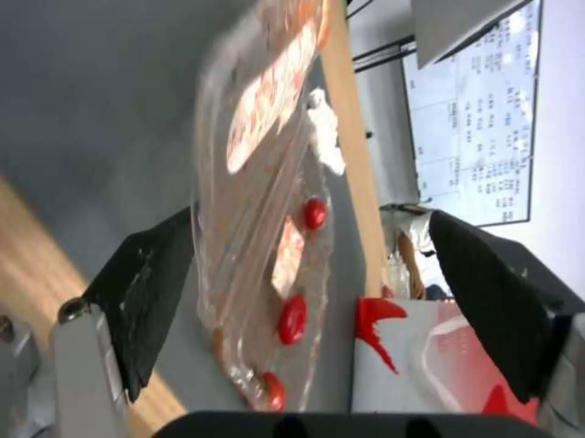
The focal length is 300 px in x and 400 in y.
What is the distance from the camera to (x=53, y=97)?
113 millimetres

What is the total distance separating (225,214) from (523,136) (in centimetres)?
314.1

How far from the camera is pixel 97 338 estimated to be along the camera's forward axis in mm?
66

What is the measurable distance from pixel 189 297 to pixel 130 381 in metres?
0.093

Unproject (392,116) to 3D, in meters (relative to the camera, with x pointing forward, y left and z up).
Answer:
(3.104, -1.064, 0.822)

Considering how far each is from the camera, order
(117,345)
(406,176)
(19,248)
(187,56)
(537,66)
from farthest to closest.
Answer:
(406,176) → (537,66) → (187,56) → (19,248) → (117,345)

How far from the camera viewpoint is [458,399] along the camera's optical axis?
33.0 cm

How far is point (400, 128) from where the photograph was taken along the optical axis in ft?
10.306

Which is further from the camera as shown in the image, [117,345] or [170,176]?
[170,176]

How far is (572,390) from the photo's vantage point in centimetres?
6.9

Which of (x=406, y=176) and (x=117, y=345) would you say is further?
(x=406, y=176)

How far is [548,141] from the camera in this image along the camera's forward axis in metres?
2.478

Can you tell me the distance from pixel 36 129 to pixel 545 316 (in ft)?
0.548

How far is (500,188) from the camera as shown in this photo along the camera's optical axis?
9.115ft

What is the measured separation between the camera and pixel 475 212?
9.800 feet

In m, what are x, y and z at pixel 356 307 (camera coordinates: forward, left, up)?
(0.510, -0.112, -0.113)

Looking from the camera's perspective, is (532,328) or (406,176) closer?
(532,328)

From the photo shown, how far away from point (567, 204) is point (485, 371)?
3.259 metres

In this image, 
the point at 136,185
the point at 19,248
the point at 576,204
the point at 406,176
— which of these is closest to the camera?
the point at 19,248

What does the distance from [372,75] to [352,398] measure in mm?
2919

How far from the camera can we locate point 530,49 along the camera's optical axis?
2.251m

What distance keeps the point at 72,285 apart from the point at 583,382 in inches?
6.34

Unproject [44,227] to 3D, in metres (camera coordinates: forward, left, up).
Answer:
(0.107, 0.091, -0.002)
